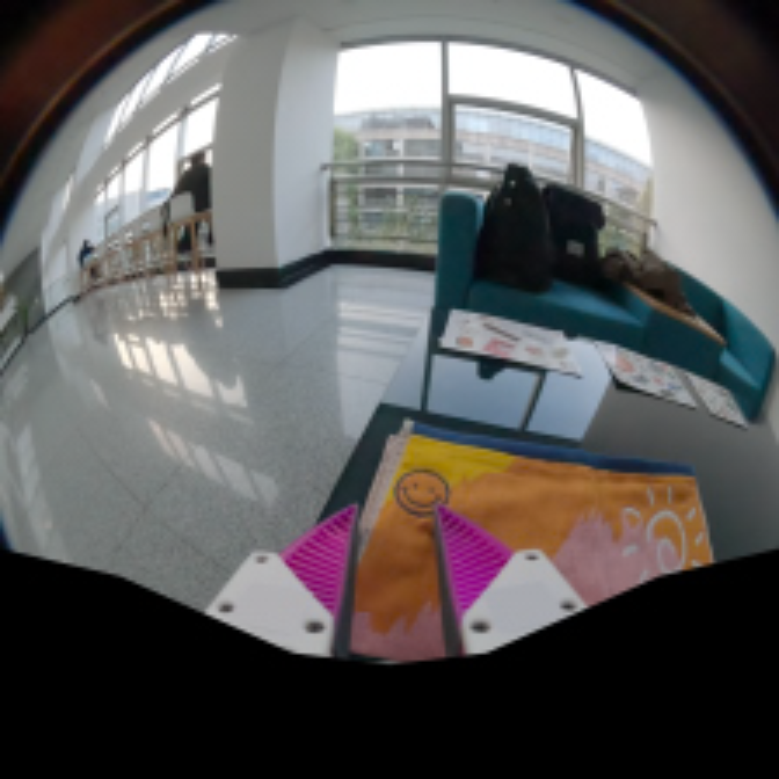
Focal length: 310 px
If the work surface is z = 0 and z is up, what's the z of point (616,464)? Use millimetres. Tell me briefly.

It's 17 millimetres up.

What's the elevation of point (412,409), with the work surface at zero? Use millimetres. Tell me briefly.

Its height is 0 millimetres.

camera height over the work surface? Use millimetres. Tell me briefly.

It's 197 millimetres up.

